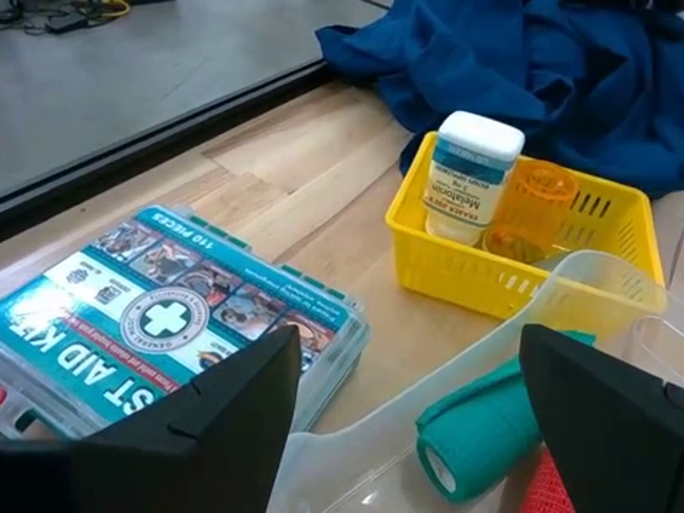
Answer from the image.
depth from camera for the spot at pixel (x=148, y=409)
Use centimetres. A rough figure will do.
7 cm
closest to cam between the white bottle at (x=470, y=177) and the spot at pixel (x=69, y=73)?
the white bottle at (x=470, y=177)
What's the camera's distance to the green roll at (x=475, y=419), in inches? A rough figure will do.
8 in
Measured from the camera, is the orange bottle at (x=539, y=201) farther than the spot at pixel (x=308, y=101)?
no
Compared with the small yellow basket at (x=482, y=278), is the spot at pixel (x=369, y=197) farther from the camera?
yes
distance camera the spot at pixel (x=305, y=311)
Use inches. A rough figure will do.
8 in
